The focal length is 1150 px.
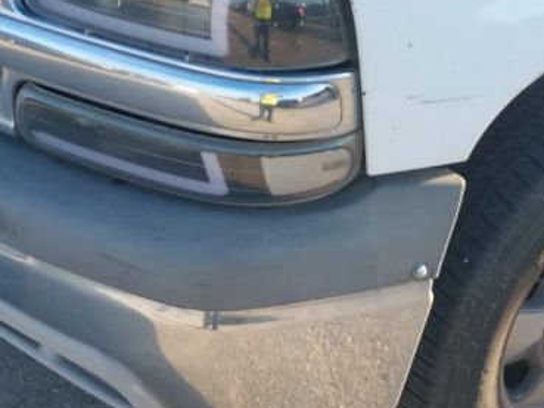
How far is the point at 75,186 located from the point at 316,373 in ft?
1.61

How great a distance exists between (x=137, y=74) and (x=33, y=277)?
1.33 ft

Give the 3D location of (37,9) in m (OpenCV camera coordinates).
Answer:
(-0.38, -0.32, 1.87)

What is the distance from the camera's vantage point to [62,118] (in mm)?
1878

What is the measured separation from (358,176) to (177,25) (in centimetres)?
36

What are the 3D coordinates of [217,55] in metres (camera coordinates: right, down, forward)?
(-0.08, -0.22, 1.73)

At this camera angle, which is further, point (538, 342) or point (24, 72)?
point (538, 342)

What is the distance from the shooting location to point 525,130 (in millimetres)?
2018

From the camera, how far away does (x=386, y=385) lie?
6.40ft

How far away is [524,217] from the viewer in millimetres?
1961

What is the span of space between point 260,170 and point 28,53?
0.44 m

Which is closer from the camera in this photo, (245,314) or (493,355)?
(245,314)

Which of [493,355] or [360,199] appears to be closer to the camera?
[360,199]

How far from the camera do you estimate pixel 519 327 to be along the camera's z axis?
2249mm

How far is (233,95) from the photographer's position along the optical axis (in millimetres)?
1700

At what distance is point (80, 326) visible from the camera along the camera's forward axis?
6.22ft

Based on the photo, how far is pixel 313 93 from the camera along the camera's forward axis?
1702 mm

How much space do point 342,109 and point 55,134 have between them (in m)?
0.50

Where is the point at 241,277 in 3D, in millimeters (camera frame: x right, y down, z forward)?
(-46, 110, 1733)

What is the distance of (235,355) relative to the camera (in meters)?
1.81

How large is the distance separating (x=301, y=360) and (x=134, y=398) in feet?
0.99
